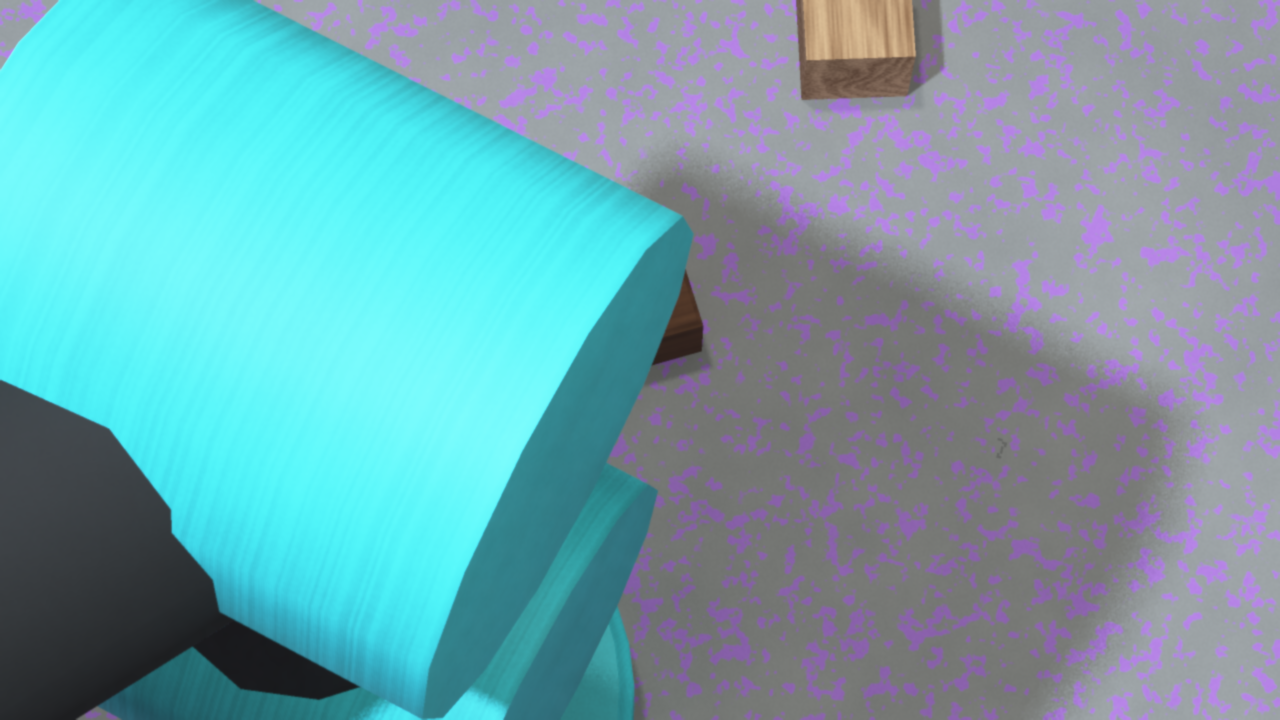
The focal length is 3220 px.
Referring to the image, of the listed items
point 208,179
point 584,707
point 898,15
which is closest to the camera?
point 208,179

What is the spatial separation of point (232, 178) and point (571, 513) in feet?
0.362

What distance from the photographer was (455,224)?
0.541 m

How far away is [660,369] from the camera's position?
91.7cm

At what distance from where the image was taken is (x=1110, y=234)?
929 millimetres

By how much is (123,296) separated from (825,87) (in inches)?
16.69

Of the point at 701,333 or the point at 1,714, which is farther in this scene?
the point at 701,333

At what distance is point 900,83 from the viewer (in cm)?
93.1

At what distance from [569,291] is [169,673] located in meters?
0.189

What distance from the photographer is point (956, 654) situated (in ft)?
2.931

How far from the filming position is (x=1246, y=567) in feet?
2.954

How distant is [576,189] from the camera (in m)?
0.559

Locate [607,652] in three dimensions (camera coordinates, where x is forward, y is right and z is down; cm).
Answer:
(85.8, -0.9, 7.8)

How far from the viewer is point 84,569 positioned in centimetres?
54.8

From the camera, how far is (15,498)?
54.4cm

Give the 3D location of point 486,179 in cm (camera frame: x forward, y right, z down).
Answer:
(54.9, -2.6, -3.1)

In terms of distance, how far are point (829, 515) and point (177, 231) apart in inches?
15.58

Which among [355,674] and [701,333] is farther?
[701,333]

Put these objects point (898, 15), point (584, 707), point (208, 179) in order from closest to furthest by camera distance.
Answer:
point (208, 179)
point (584, 707)
point (898, 15)

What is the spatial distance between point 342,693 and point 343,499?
146 millimetres

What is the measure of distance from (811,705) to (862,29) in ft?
0.627

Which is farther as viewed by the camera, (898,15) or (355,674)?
(898,15)

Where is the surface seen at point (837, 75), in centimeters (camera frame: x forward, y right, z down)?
(92.3, 5.7, -8.1)
